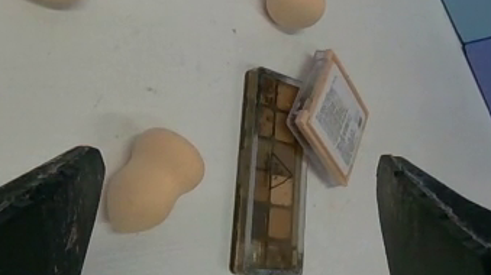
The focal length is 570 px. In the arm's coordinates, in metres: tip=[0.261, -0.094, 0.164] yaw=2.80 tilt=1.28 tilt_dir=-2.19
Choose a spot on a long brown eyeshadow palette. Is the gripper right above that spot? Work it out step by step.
Long brown eyeshadow palette: pixel (273, 162)
Going straight down, the gripper lands at: (16, 206)
Gap right in the image ≈ 0.155 m
Gap up in the image ≈ 0.039 m
Image right, in the arm's axes = (cos(yaw), sin(yaw)) = (cos(2.80), sin(2.80)) = (-0.942, 0.335)
Image up, in the arm's axes = (-sin(yaw), cos(yaw)) = (-0.335, -0.942)
Move = gap right · image right + gap up · image up = 0.155 · (-0.942, 0.335) + 0.039 · (-0.335, -0.942) = (-0.159, 0.015) m
Goal = tip + move = (0.261, -0.094) + (-0.159, 0.015) = (0.102, -0.079) m
Length of the move = √((-0.159)² + 0.015²) = 0.160 m
Lined up (within 0.02 m)? 0.160 ≥ 0.02, so no
